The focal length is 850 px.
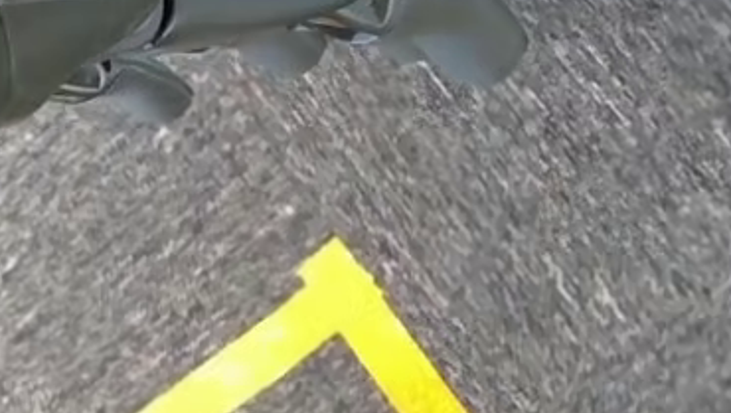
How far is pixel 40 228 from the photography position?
2.473 feet

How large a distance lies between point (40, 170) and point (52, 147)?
0.081ft

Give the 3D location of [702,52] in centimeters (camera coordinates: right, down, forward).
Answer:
(28.2, -12.8, 78.8)

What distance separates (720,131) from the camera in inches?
30.59

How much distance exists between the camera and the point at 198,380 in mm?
732

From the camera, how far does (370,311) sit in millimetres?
750

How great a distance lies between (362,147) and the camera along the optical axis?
0.78 metres

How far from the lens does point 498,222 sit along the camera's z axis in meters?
0.77

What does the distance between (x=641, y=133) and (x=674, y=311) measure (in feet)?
0.51

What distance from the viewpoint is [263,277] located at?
2.471ft

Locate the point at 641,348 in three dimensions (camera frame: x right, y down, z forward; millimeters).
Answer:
(228, 122, 746)

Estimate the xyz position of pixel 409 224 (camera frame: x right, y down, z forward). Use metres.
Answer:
(0.036, 0.017, 0.766)

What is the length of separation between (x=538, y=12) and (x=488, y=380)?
0.33 m

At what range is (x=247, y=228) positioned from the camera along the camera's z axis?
2.498ft

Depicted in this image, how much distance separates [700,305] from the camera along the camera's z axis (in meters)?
0.75

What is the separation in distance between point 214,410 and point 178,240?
0.16 metres

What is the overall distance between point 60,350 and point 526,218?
0.43 metres

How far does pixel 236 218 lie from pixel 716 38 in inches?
17.30
